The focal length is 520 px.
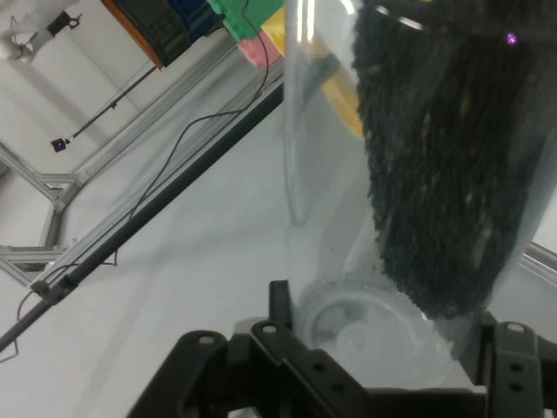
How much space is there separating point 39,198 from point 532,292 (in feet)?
7.130

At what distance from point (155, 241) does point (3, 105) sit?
128.5cm

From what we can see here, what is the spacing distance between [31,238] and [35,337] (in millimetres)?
595

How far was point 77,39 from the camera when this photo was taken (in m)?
2.420

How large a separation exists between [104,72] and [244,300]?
1.777 m

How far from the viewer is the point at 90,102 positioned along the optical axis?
8.330 ft

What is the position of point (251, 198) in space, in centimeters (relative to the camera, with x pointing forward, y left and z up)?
(146.8, 7.8, 2.6)

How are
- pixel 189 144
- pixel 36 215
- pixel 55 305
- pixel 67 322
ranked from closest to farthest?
pixel 55 305, pixel 67 322, pixel 189 144, pixel 36 215

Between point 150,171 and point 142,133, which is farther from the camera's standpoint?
point 142,133

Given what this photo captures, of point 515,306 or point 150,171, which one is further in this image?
point 150,171

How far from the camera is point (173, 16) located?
2.122 m

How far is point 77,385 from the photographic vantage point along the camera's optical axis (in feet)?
4.204

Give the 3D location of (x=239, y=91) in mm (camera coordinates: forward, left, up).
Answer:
(2124, 157, 474)

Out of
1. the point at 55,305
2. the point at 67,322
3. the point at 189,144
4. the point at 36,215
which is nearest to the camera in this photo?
the point at 55,305

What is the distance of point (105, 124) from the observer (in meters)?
2.611

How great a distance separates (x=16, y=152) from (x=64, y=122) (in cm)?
25.9

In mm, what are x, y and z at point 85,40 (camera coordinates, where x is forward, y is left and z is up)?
(2435, 884, 771)

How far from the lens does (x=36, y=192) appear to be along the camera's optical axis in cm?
249.8

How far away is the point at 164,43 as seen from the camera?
2163mm

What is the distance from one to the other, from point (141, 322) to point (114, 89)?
158.3 cm

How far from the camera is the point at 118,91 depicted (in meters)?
2.580

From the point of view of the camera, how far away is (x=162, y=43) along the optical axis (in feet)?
7.070
